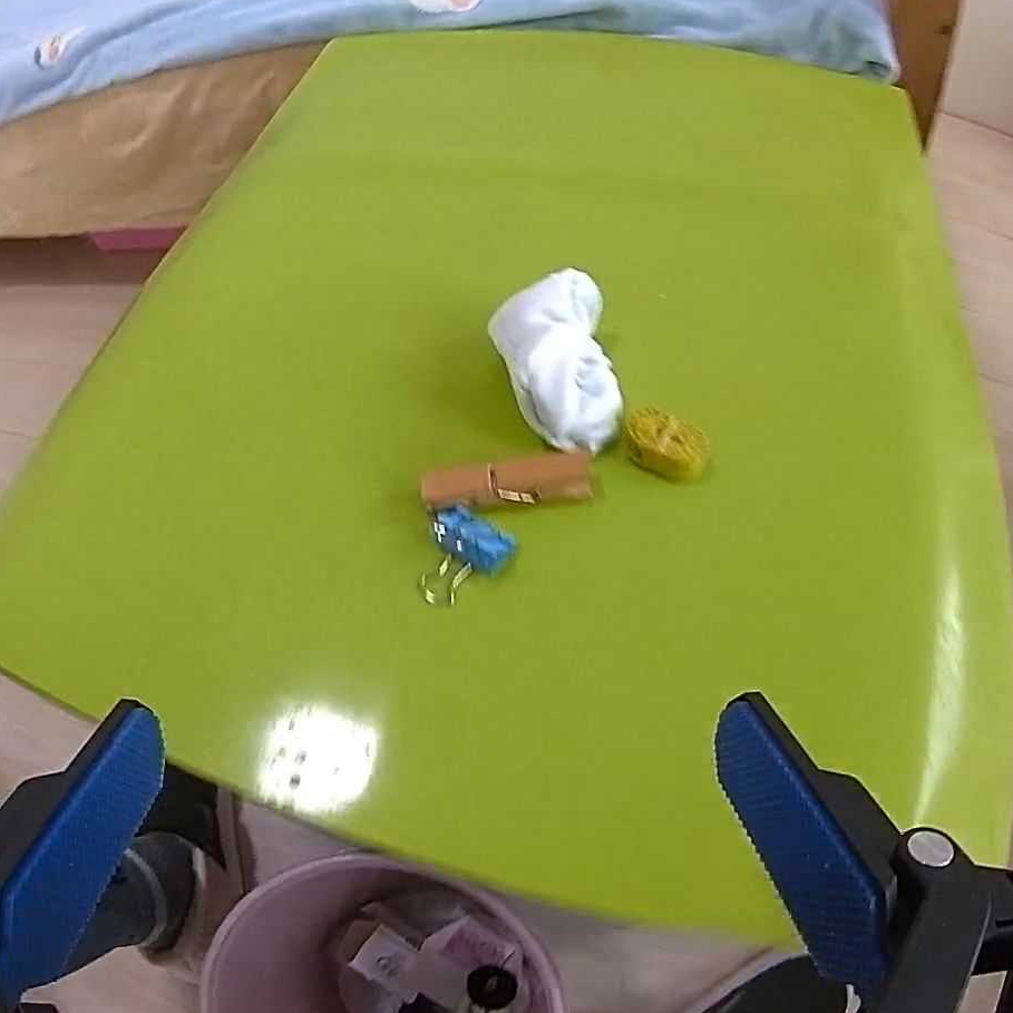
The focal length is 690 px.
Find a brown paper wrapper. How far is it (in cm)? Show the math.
Position in the image: (508, 483)
Edges: (419, 485), (593, 475)
Span in the image = sqrt((593 - 419)**2 + (485 - 475)**2) = 174 px
Real span ~ 6.1 cm
Depth = focal length * real span / span in the image = 690 * 6.1 / 174 = 24.2 cm
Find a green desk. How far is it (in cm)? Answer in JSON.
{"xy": [659, 664], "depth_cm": 20.9}
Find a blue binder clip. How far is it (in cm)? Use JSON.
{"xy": [475, 547], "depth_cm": 23.1}
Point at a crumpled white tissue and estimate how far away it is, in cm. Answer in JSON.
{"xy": [561, 358], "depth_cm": 23.0}
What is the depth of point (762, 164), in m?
0.34
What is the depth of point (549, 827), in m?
0.19
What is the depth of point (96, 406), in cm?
31.3
